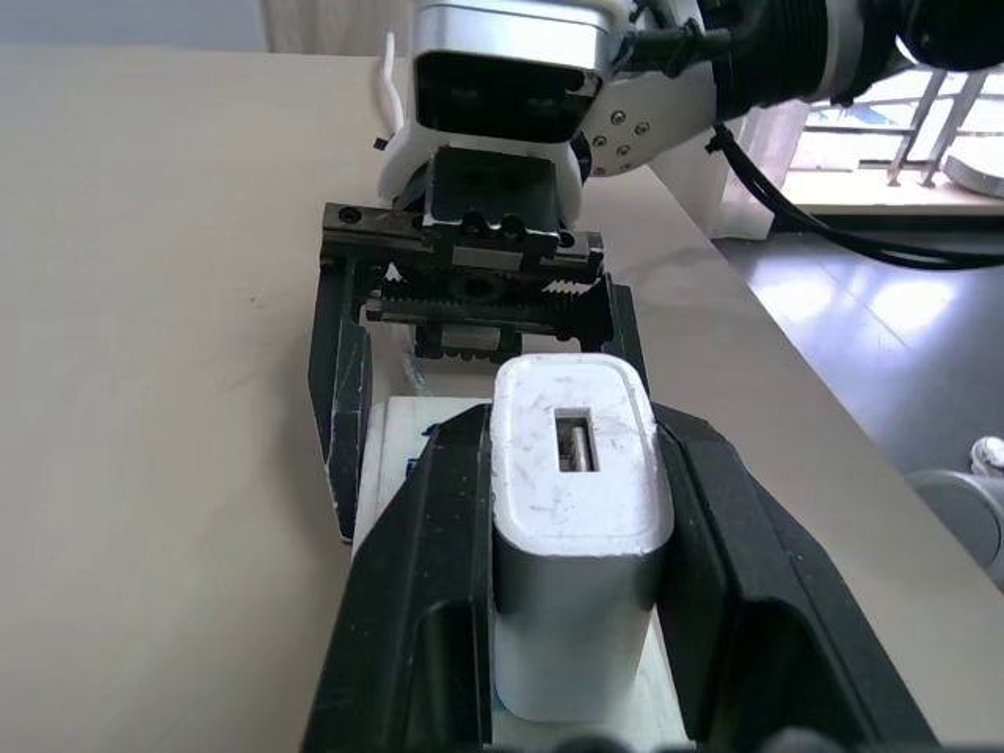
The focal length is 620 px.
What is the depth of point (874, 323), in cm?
150.8
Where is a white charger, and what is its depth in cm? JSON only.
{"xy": [567, 535], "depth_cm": 7.3}
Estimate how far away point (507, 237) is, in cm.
15.8
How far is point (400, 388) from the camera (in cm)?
20.3
